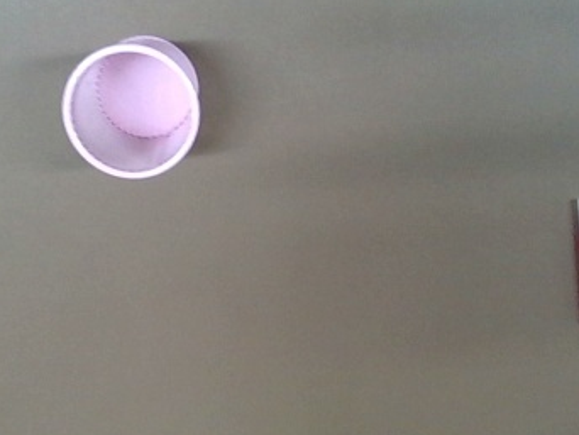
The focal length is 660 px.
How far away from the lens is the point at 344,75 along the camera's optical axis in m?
0.53

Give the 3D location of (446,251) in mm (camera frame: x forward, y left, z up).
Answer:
(594, -138, -30)

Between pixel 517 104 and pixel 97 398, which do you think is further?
pixel 97 398

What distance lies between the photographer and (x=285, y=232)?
0.57 metres

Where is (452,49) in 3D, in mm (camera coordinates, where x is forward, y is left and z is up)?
(534, -128, 133)

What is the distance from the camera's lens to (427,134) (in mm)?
556

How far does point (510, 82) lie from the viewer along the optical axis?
54.8cm

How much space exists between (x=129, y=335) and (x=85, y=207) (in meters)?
0.13

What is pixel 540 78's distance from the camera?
550mm

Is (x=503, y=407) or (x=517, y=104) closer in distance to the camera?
(x=517, y=104)

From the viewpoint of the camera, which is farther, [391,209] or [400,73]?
[391,209]

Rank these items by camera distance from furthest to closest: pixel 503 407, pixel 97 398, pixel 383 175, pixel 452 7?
1. pixel 503 407
2. pixel 97 398
3. pixel 383 175
4. pixel 452 7

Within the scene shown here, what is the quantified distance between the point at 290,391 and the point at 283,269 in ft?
0.42

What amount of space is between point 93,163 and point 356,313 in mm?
283

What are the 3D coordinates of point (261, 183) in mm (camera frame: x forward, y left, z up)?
(556, 24, 28)

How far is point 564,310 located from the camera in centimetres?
62.6

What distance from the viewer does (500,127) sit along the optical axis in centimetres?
56.0

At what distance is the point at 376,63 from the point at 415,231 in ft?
0.49

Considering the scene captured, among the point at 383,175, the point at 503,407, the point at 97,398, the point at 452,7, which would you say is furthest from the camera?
the point at 503,407

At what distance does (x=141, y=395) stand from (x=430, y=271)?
294 mm

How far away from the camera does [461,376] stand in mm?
641

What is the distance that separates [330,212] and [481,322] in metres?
0.18

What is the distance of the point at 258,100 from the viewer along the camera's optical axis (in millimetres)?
532
